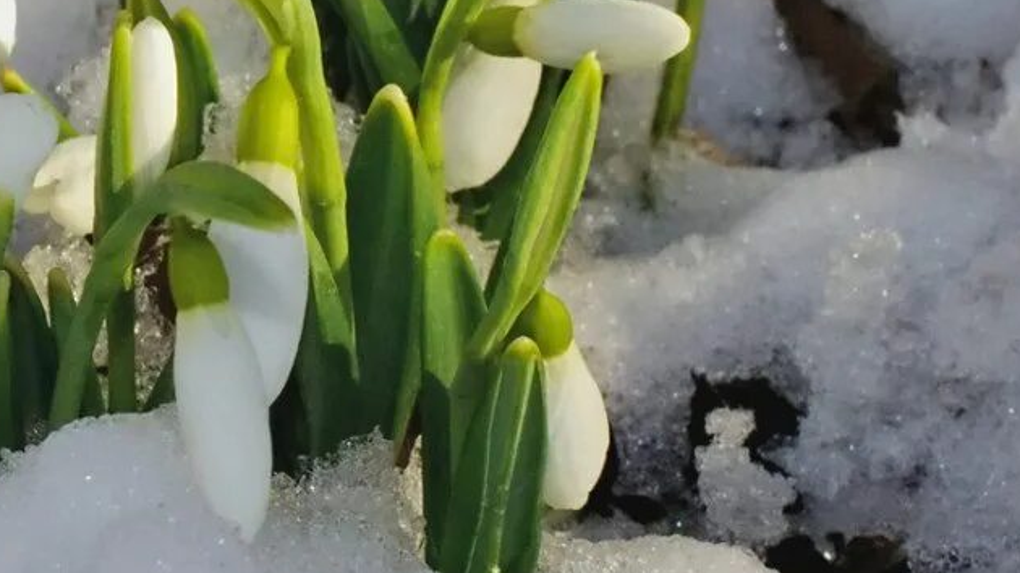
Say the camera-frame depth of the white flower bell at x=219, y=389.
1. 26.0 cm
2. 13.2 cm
1
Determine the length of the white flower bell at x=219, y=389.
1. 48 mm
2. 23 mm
2
